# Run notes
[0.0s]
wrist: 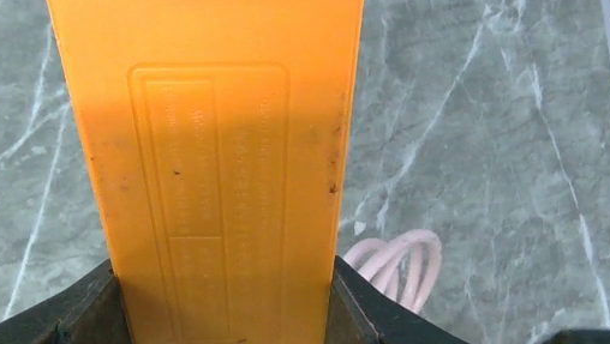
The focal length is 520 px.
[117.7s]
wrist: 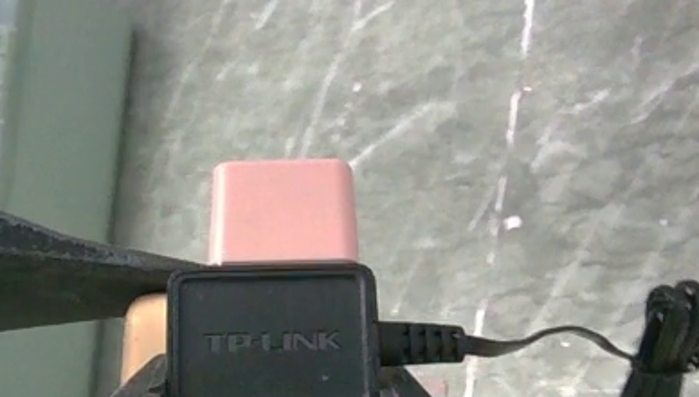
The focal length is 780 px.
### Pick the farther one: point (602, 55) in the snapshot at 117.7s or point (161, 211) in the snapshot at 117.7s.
point (161, 211) in the snapshot at 117.7s

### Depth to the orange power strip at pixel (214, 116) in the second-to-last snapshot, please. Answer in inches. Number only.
3.8

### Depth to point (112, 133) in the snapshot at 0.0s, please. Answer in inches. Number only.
3.8

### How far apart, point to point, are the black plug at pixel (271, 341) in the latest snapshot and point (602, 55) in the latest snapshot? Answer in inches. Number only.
10.6

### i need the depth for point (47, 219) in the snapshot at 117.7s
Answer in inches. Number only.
20.7

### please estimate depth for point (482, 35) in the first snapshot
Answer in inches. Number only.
15.1

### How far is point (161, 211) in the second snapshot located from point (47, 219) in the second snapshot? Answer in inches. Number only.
3.0

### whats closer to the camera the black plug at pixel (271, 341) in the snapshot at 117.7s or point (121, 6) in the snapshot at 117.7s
black plug at pixel (271, 341) in the snapshot at 117.7s

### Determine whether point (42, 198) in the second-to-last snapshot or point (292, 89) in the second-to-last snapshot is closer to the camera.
point (292, 89) in the second-to-last snapshot

